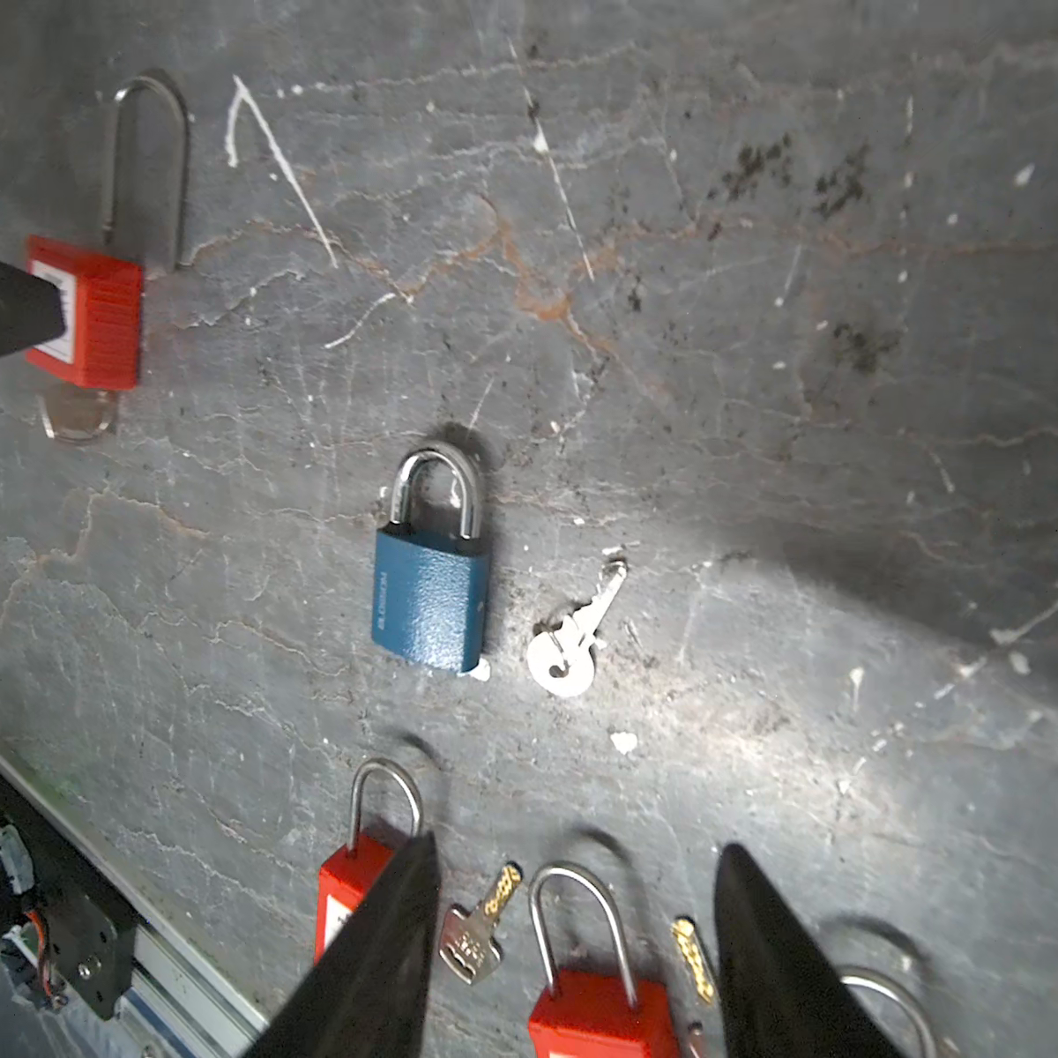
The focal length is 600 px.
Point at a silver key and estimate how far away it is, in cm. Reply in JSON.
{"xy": [472, 953], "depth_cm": 20.6}
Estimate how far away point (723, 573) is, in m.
0.152
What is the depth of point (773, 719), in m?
0.152
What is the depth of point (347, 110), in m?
0.179
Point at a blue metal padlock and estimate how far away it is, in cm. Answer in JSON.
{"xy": [430, 567], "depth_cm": 17.4}
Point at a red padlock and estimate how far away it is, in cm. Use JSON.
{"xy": [595, 1016], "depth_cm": 17.2}
